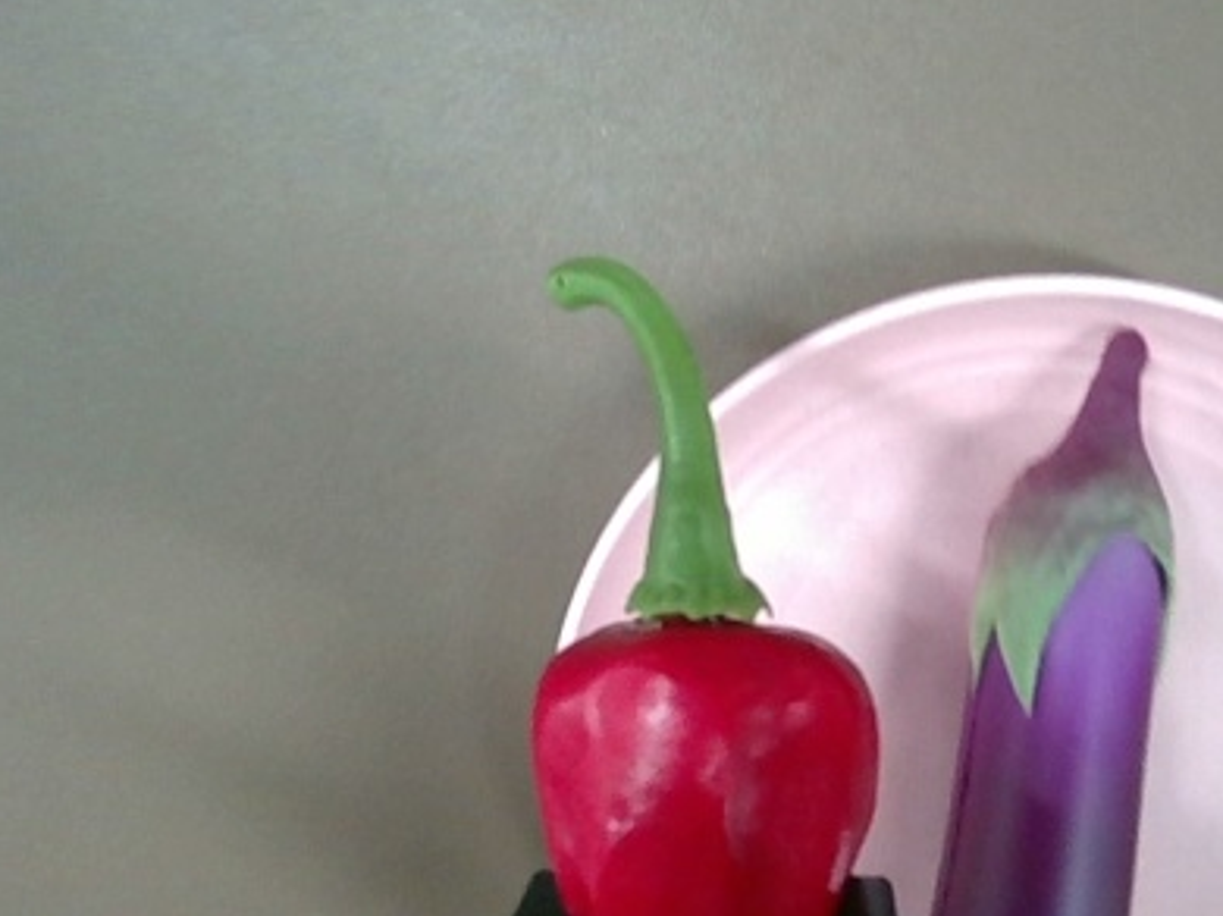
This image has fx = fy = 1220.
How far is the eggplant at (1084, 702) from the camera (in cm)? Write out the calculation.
True span ≈ 3.2 cm
Edges: (973, 686), (1150, 713)
Apparent span = √((1150 − 973)² + (713 − 686)²) = 179 px
Depth = focal length × true span ÷ apparent span = 1220 × 3.2 ÷ 179 = 21.8 cm
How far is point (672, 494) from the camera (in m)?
0.16
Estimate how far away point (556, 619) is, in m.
0.27
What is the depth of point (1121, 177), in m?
0.24
